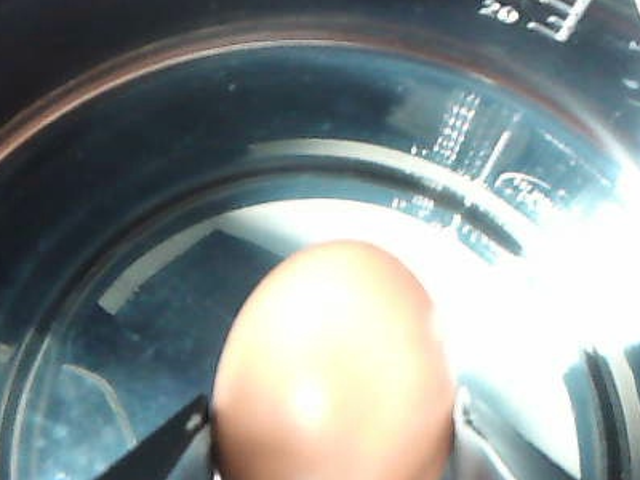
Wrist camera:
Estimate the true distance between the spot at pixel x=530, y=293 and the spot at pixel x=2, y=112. Estimated: 0.129 meters.
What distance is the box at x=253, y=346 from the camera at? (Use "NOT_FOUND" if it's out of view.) NOT_FOUND
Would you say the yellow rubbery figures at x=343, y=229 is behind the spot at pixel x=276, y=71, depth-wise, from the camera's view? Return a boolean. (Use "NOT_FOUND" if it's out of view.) NOT_FOUND
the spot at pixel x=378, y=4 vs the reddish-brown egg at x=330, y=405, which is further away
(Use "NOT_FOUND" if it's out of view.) the spot at pixel x=378, y=4
